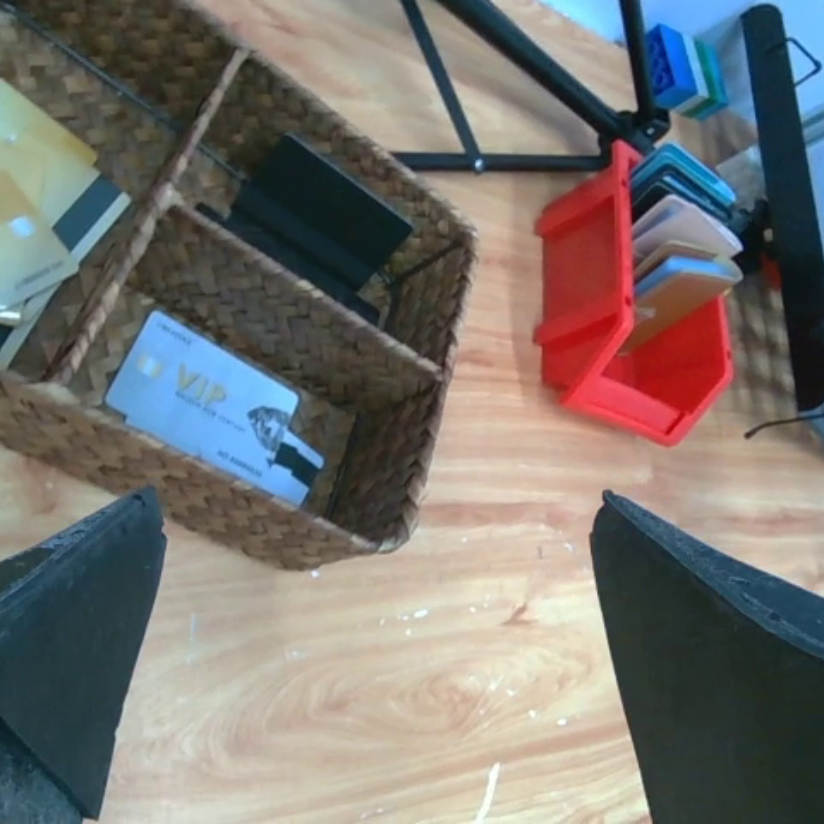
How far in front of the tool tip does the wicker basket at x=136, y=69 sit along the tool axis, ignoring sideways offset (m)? 0.276 m.
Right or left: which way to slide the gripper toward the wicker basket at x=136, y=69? Left.
